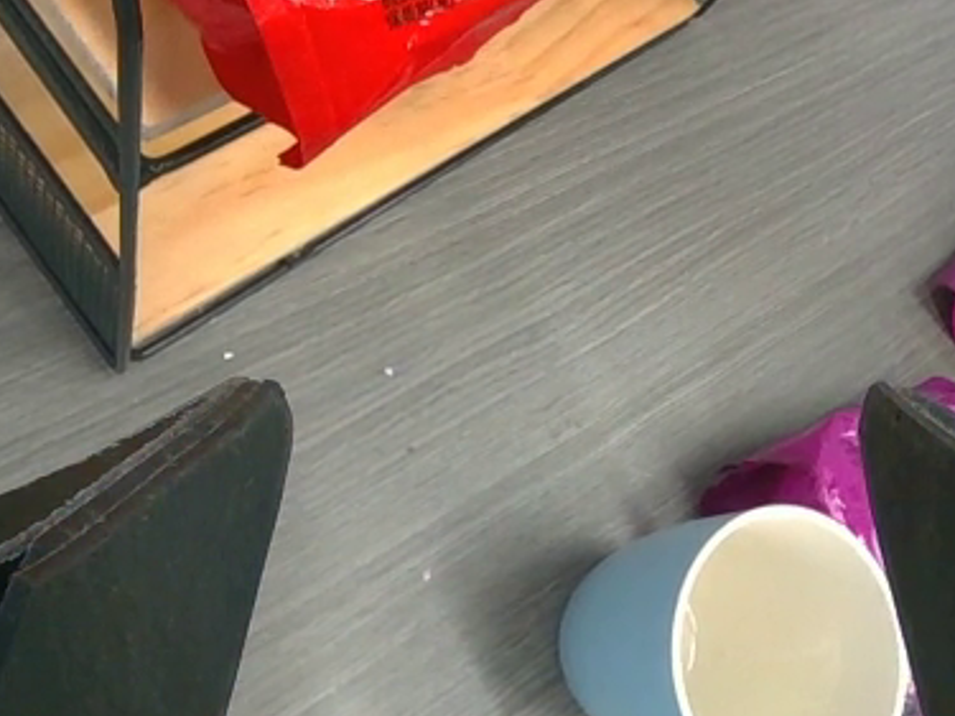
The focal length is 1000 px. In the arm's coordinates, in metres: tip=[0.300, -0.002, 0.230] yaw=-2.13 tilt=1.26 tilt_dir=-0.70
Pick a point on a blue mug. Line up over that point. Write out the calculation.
Blue mug: at (757, 658)
Where the gripper would land: (318, 537)
Offset right in the image: about 0.140 m
Offset up in the image: about -0.039 m
Image right, in the arm's axes = (cos(yaw), sin(yaw)) = (cos(-2.13), sin(-2.13)) = (-0.531, -0.848)
Image up, in the arm's axes = (-sin(yaw), cos(yaw)) = (0.848, -0.531)
Move = offset right * image right + offset up * image up = 0.140 * (-0.531, -0.848) + (-0.039) * (0.848, -0.531) = (-0.107, -0.098) m
Goal = tip + move = (0.300, -0.002) + (-0.107, -0.098) = (0.193, -0.100) m
Length of the move = sqrt((-0.107)^2 + (-0.098)^2) = 0.145 m
Lined up to begin with (within 0.02 m)? 0.145 >= 0.02, so no
